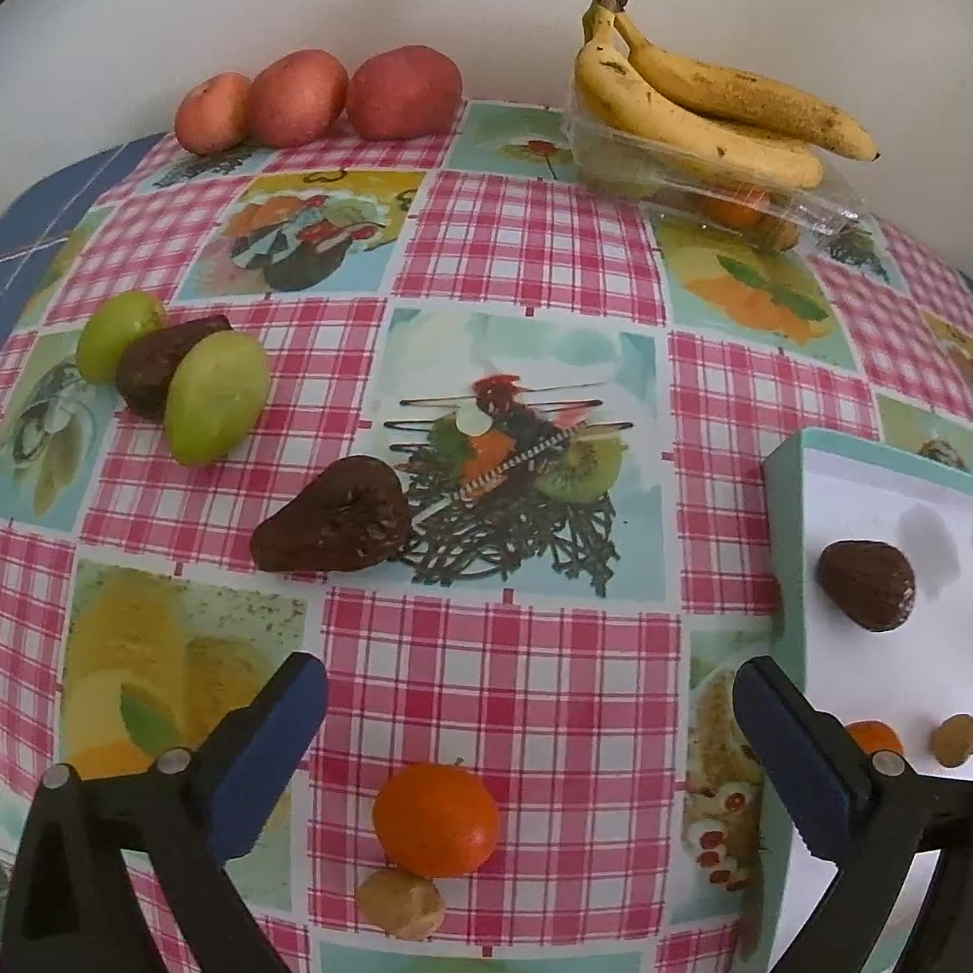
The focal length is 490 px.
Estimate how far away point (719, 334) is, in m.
0.208
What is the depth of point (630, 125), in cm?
18.6
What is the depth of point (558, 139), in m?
0.272
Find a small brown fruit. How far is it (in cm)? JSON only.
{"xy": [400, 903], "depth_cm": 10.5}
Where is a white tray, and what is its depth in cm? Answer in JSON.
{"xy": [785, 527], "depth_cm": 16.3}
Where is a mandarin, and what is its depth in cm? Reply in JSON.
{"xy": [436, 819], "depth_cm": 10.9}
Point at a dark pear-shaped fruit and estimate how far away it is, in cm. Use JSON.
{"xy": [334, 519], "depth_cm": 13.6}
